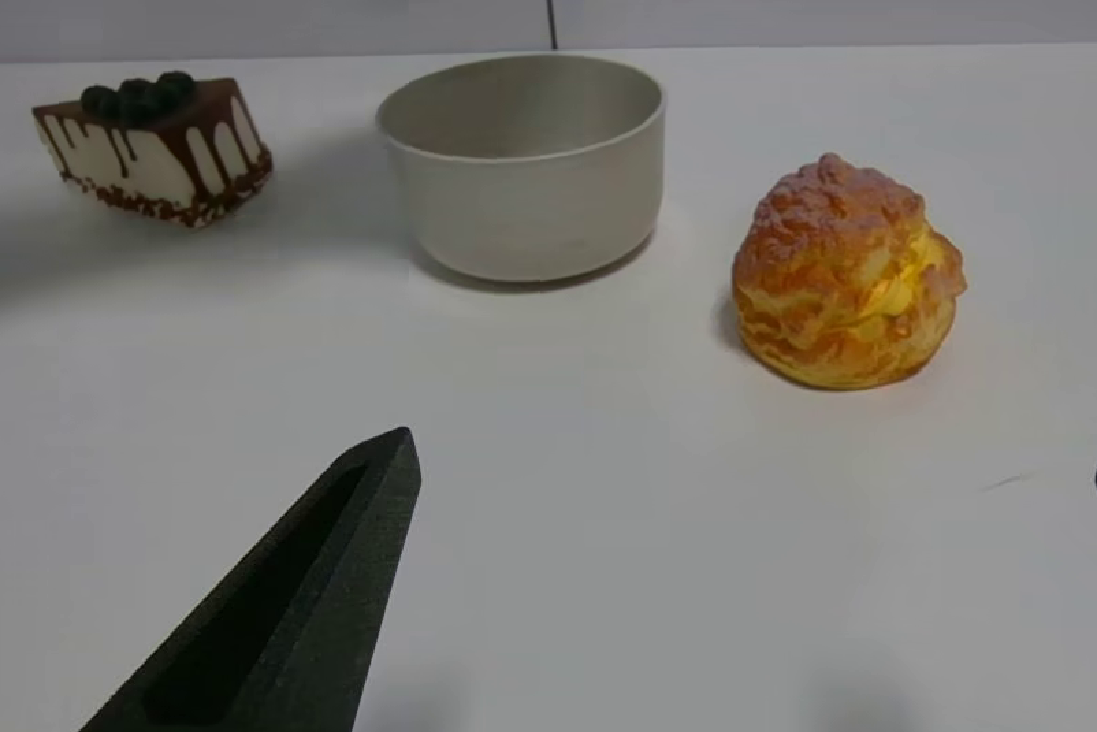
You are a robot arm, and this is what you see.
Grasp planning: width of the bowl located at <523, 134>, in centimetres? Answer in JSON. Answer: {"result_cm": 10.5}
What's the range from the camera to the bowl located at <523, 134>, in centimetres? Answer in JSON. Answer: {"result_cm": 42.8}
